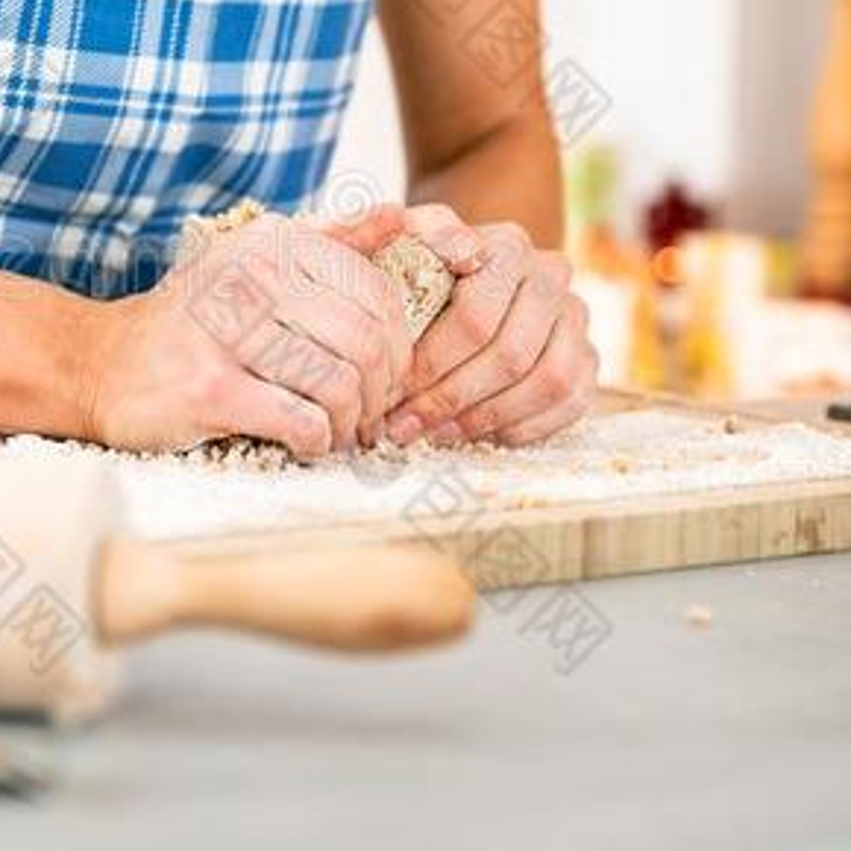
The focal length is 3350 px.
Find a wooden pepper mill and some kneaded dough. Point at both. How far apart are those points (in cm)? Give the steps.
Wooden pepper mill: at (846, 98), depth ≈ 249.8 cm
Kneaded dough: at (388, 259), depth ≈ 116.8 cm
Difference across the image ≈ 43.4 cm
Depth difference = 249.8 - 116.8 = 133.0 cm
Total distance = √(difference across the image² + depth difference²) = √(43.4² + 133.0²) = 139.9 cm
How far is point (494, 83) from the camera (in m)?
1.46
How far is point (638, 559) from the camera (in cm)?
103.3
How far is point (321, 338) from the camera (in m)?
1.10
